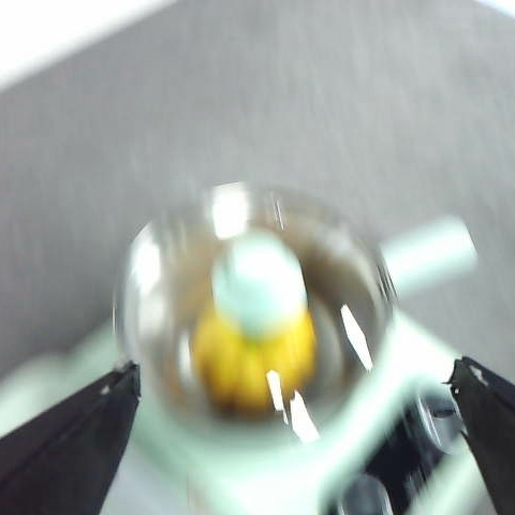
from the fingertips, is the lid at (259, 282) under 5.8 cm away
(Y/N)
N
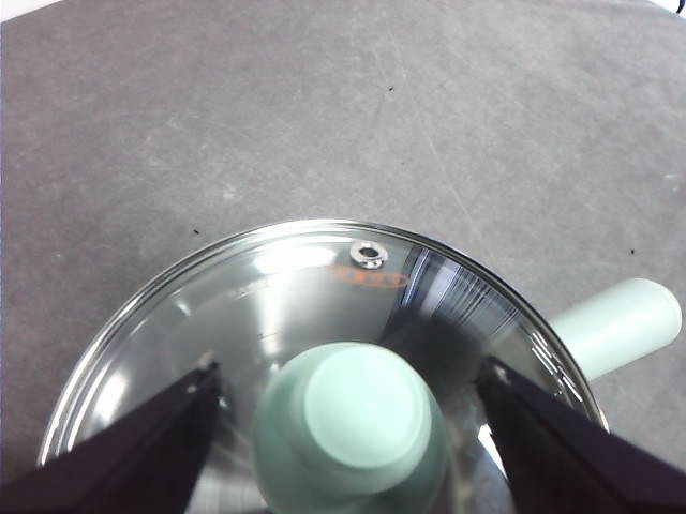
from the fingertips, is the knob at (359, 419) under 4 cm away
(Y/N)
Y
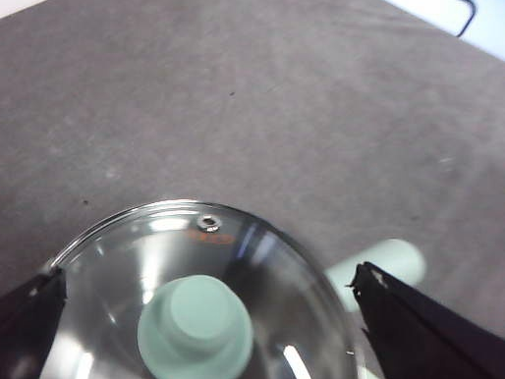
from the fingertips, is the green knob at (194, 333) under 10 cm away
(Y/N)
Y
